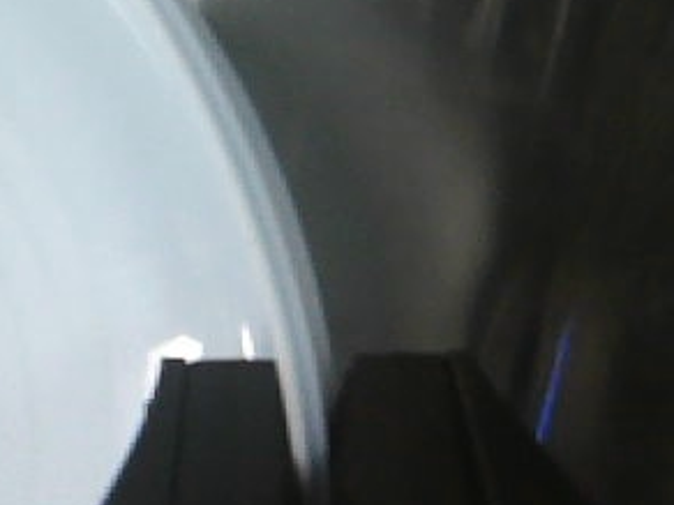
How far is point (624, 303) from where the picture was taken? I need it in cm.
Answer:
Roughly 15.6 cm.
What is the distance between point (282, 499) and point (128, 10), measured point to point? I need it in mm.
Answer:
Roughly 65 mm.
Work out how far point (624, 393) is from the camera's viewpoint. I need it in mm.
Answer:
Roughly 157 mm.
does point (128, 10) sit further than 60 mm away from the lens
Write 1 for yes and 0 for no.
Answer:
1
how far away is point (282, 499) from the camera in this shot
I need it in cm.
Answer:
Roughly 9.1 cm.
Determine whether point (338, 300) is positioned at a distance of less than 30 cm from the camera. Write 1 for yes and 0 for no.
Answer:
1
